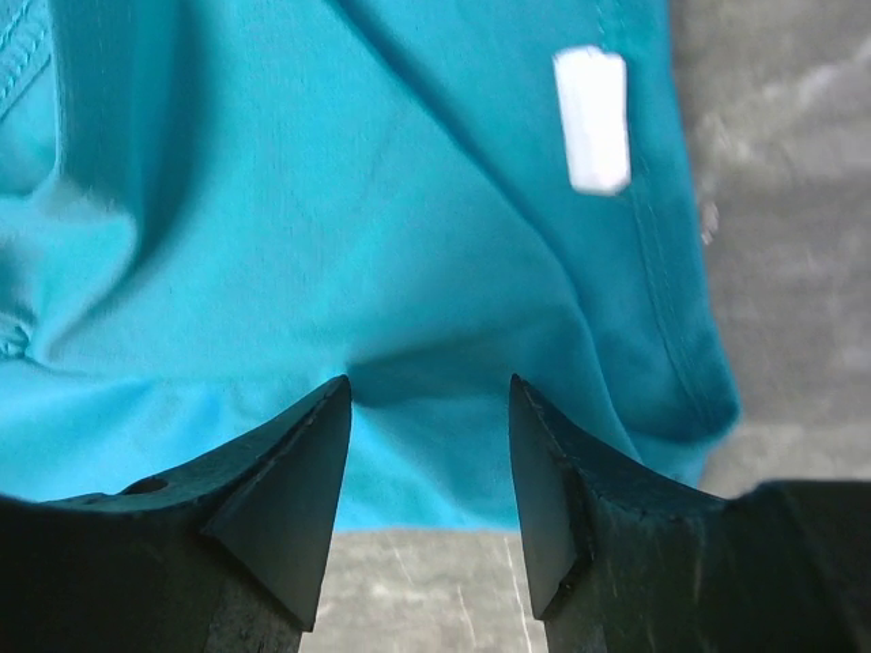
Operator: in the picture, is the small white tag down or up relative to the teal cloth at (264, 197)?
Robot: up
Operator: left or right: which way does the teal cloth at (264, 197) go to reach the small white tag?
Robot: right
